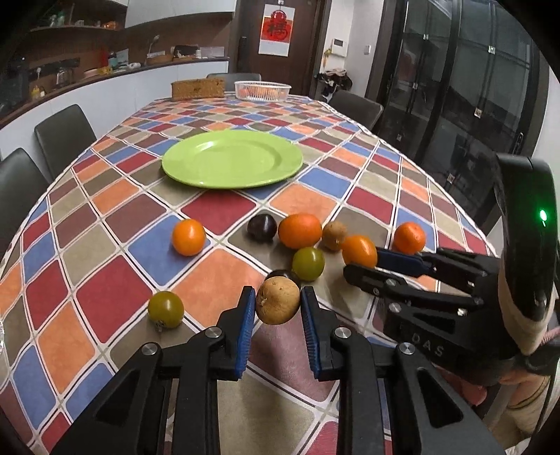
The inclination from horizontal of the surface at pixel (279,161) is 23°.
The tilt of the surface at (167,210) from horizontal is 0°.
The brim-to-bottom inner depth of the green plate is 0.015 metres.
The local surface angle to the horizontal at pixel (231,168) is 1°.
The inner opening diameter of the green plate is 0.193 metres.
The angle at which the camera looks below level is 42°.
